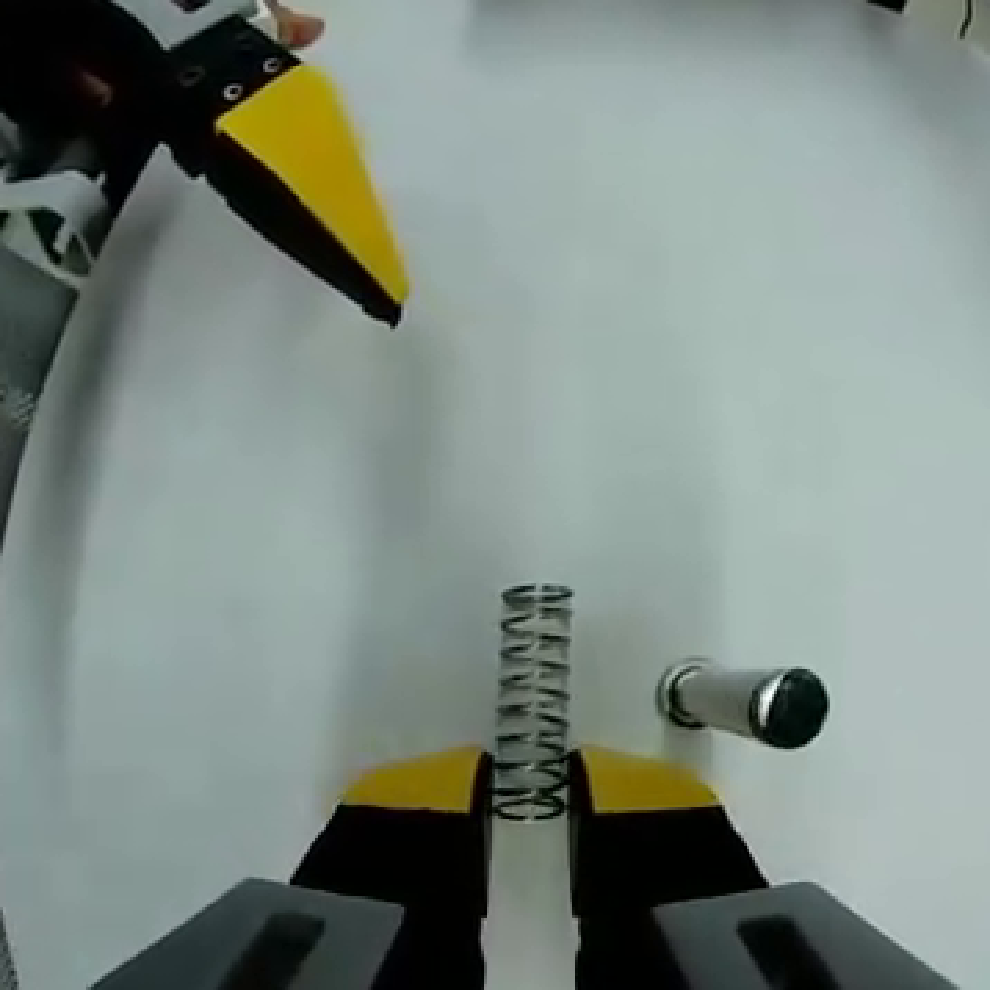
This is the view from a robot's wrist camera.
- the pin at (x=742, y=701) vs the spring at (x=537, y=665) closest: The pin
